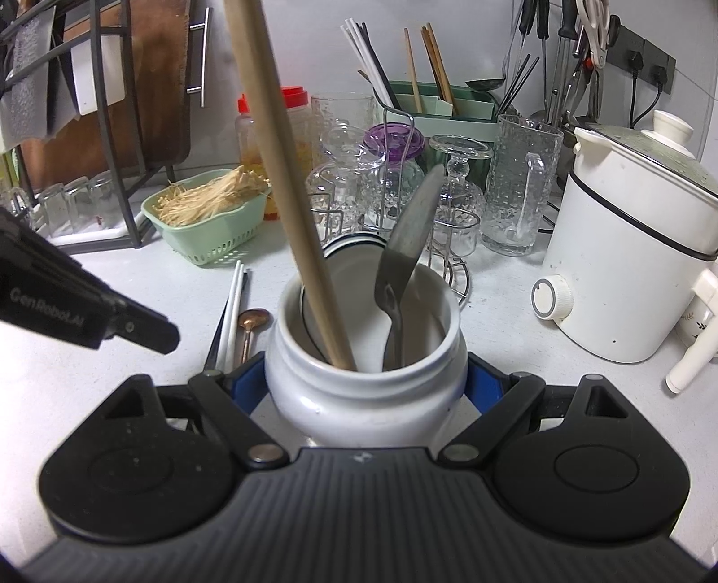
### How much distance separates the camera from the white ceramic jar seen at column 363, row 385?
Around 3.3 in.

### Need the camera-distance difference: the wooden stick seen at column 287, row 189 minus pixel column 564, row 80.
Around -10.5 in.

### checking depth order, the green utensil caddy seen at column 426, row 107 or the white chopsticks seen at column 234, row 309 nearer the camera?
The white chopsticks.

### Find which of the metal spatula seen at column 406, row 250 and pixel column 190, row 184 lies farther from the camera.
Pixel column 190, row 184.

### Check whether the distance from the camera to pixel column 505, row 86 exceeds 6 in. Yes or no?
Yes.

